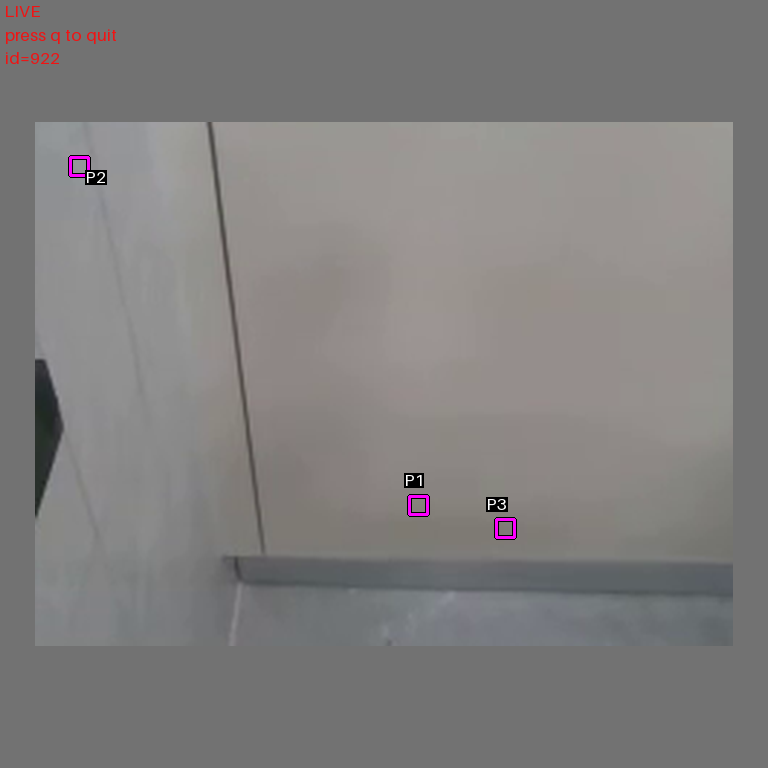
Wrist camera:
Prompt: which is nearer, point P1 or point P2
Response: point P2

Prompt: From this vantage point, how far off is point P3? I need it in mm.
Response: 716 mm

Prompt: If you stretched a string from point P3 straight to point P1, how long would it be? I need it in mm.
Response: 73 mm

